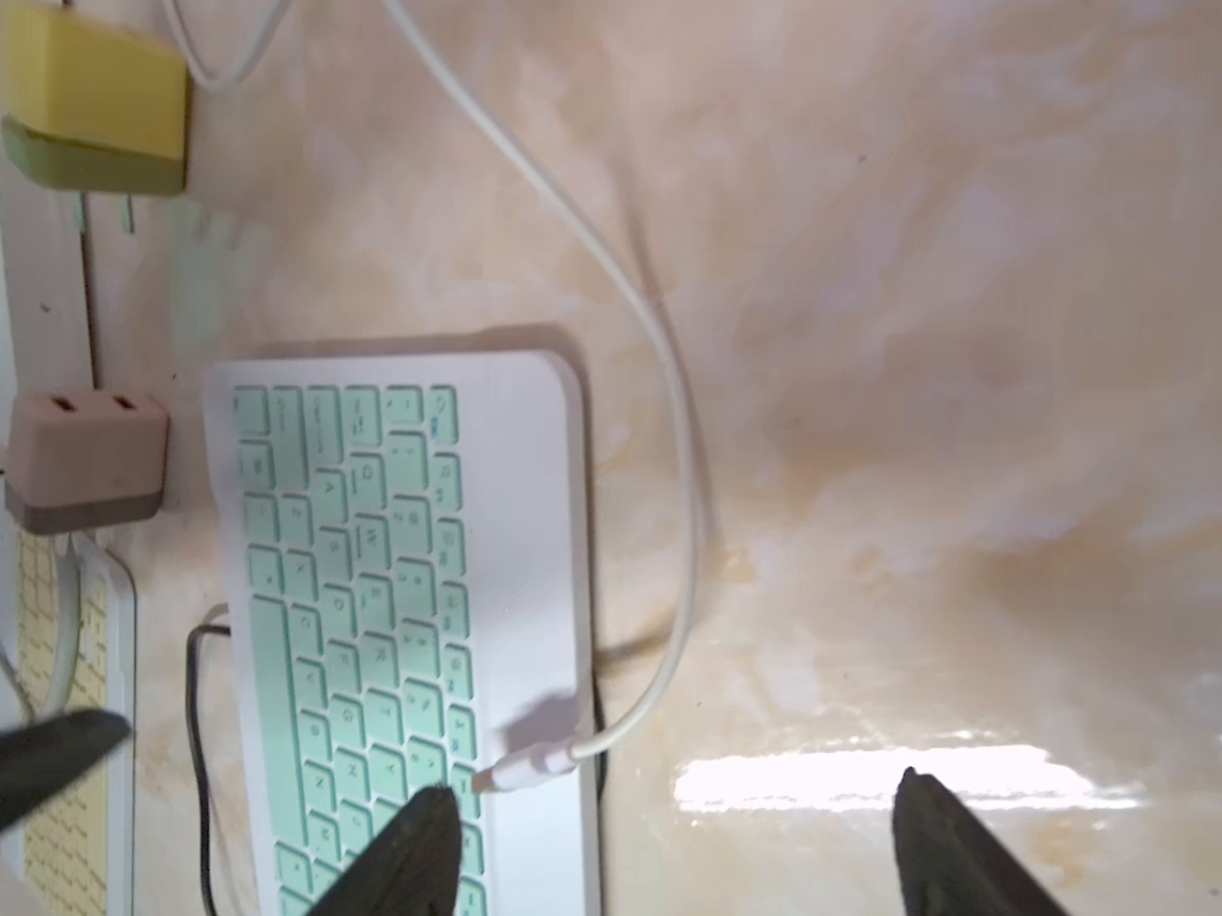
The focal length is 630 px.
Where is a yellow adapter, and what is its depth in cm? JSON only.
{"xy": [89, 105], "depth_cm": 20.0}
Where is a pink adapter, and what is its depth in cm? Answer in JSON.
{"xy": [84, 460], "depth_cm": 23.4}
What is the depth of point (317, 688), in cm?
21.3
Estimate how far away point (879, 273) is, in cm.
12.5
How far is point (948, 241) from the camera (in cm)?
11.8
